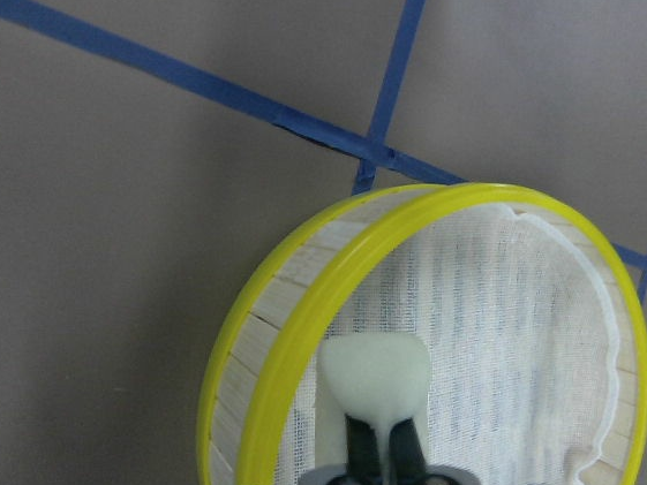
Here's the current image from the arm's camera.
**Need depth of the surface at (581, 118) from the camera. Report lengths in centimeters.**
Close to 33 centimeters.

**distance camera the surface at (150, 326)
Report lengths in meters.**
It's roughly 0.21 meters from the lens.

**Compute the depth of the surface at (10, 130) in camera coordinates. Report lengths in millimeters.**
I'd estimate 187 millimeters.

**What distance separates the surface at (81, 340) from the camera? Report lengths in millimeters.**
It's 202 millimeters away.

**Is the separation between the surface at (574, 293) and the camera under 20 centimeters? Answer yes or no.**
No.

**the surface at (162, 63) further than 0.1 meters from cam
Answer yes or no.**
Yes.

